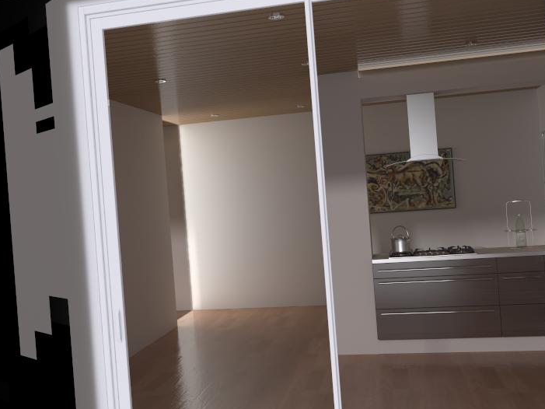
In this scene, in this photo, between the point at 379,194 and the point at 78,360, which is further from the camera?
the point at 379,194

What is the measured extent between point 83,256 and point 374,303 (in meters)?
3.79

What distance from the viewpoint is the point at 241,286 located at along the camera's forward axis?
9.86 meters

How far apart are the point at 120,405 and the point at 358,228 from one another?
3.64 m

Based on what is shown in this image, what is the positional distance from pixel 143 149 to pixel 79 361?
4.77 metres

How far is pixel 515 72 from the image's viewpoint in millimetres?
6378

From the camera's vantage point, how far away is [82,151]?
3426 mm

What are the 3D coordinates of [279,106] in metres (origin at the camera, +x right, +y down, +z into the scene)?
(0.09, -1.25, 8.83)

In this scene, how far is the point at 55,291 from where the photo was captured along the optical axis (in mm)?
3473

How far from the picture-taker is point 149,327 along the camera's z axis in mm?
7768

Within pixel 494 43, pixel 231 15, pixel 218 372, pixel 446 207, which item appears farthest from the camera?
pixel 446 207

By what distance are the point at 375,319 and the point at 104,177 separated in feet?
12.7

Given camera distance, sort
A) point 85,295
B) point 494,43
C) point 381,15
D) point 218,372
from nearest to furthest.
point 85,295 → point 381,15 → point 494,43 → point 218,372

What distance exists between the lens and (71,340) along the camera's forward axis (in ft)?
11.4

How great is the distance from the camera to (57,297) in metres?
3.47

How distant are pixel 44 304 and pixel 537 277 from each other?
4.50 metres

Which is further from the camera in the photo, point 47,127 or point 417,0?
point 417,0

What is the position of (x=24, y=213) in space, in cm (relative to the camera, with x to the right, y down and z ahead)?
(-128, 5, 349)

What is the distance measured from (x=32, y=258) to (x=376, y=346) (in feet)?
13.1

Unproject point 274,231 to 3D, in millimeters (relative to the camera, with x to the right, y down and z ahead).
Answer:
(18, 379, 9759)

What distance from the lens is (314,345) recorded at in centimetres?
717

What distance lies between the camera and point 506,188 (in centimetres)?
924

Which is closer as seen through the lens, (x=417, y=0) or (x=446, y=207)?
(x=417, y=0)
